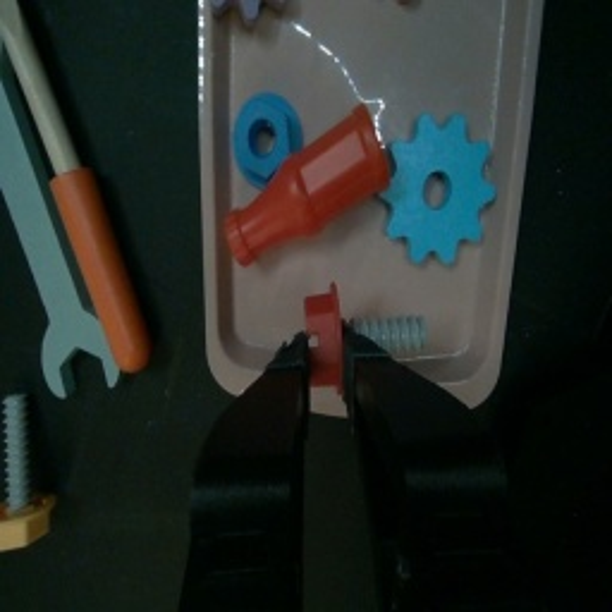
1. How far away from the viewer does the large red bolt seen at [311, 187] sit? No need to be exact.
17 cm.
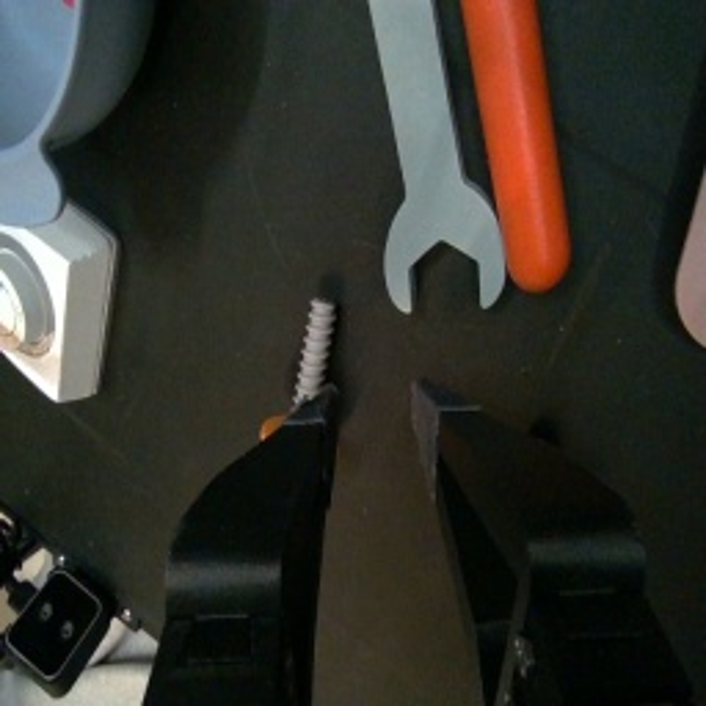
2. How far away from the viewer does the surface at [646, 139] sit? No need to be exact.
13 cm.
